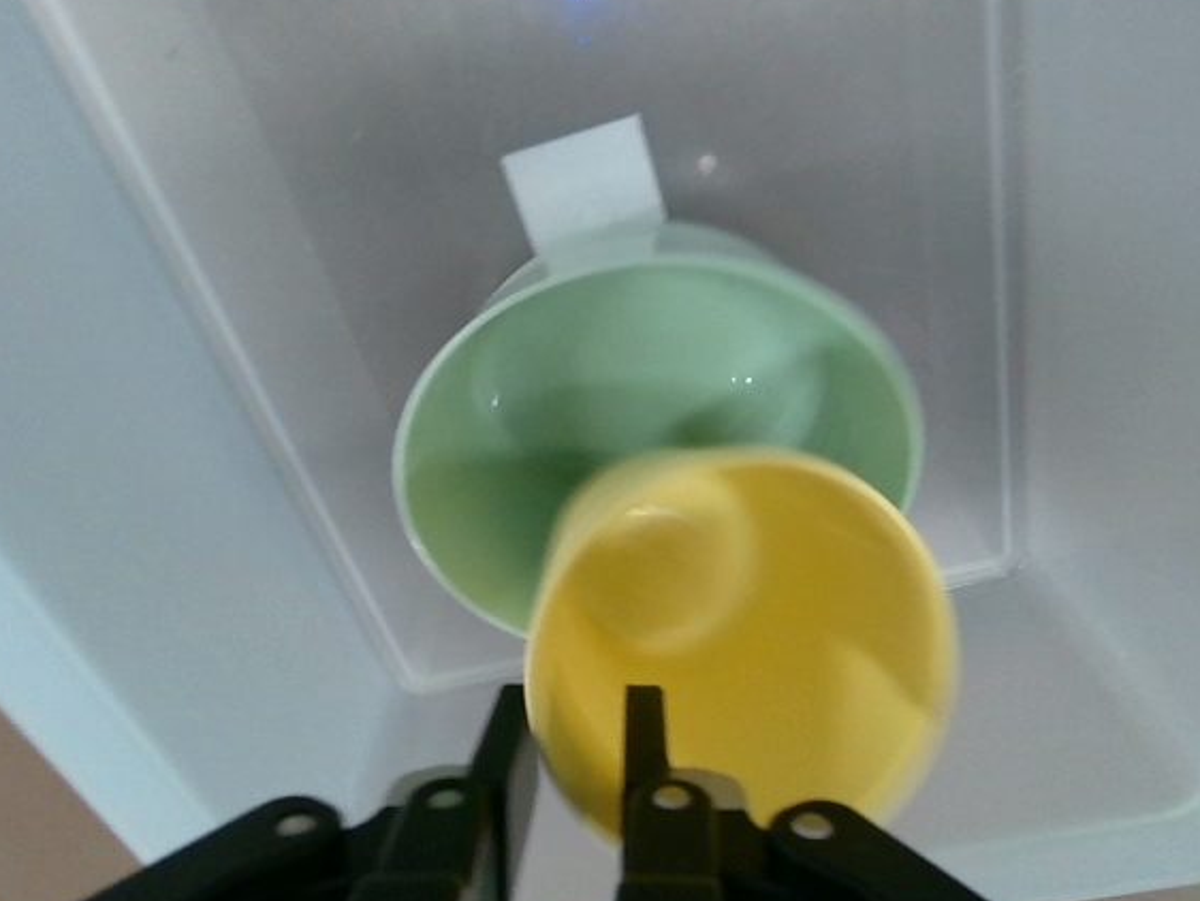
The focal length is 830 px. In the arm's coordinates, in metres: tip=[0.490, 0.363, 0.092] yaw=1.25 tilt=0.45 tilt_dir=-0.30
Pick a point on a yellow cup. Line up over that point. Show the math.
Yellow cup: pixel (744, 635)
Spot straight below the gripper: (583, 658)
Gap right in the image ≈ 0.036 m
Gap up in the image ≈ -0.004 m
Image right, in the arm's axes = (cos(yaw), sin(yaw)) = (cos(1.25), sin(1.25)) = (0.315, 0.949)
Image up, in the arm's axes = (-sin(yaw), cos(yaw)) = (-0.949, 0.315)
Move = gap right · image right + gap up · image up = 0.036 · (0.315, 0.949) + (-0.004) · (-0.949, 0.315) = (0.015, 0.033) m
Goal = tip + move = (0.490, 0.363) + (0.015, 0.033) = (0.505, 0.396) m
Distance to move = √(0.015² + 0.033²) = 0.036 m
Lined up to begin with (within 0.02 m)? 0.036 ≥ 0.02, so no
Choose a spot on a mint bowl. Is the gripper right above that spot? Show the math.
Mint bowl: pixel (583, 425)
Spot straight below the gripper: (583, 658)
Gap right in the image ≈ -0.002 m
Gap up in the image ≈ 0.017 m
Image right, in the arm's axes = (cos(yaw), sin(yaw)) = (cos(1.25), sin(1.25)) = (0.315, 0.949)
Image up, in the arm's axes = (-sin(yaw), cos(yaw)) = (-0.949, 0.315)
Move = gap right · image right + gap up · image up = -0.002 · (0.315, 0.949) + 0.017 · (-0.949, 0.315) = (-0.017, 0.003) m
Goal = tip + move = (0.490, 0.363) + (-0.017, 0.003) = (0.473, 0.366) m
Distance to move = √((-0.017)² + 0.003²) = 0.017 m
Lined up (within 0.02 m)? 0.017 < 0.02, so yes
